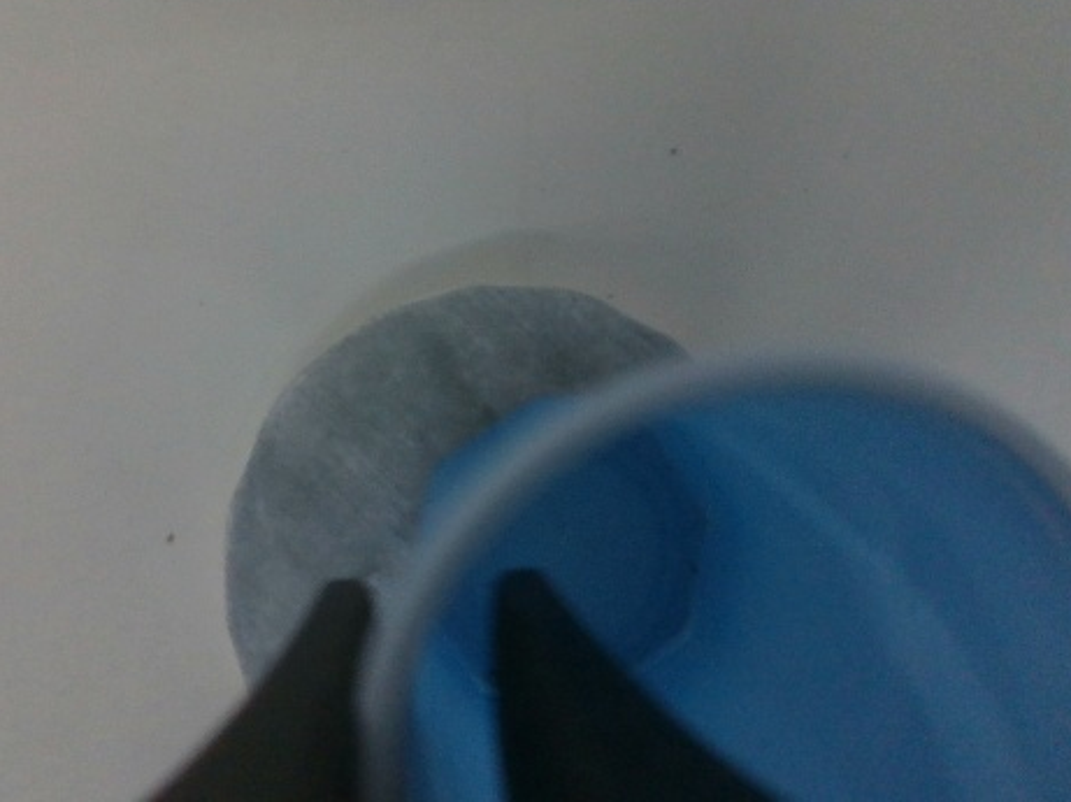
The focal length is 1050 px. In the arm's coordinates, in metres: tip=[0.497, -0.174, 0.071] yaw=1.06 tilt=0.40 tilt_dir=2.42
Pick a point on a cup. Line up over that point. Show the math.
Cup: pixel (825, 593)
Where the gripper would land: (411, 569)
Error right in the picture ~ 0.069 m
Error up in the picture ~ -0.008 m
Picture right, in the arm's axes = (cos(yaw), sin(yaw)) = (cos(1.06), sin(1.06)) = (0.489, 0.872)
Picture up, in the arm's axes = (-sin(yaw), cos(yaw)) = (-0.872, 0.489)
Move = error right * picture right + error up * picture up = 0.069 * (0.489, 0.872) + (-0.008) * (-0.872, 0.489) = (0.041, 0.056) m
New position = tip + move = (0.497, -0.174) + (0.041, 0.056) = (0.538, -0.118) m
Length of the move = sqrt(0.041**2 + 0.056**2) = 0.069 m
Lined up already (within 0.02 m)? 0.069 >= 0.02, so no
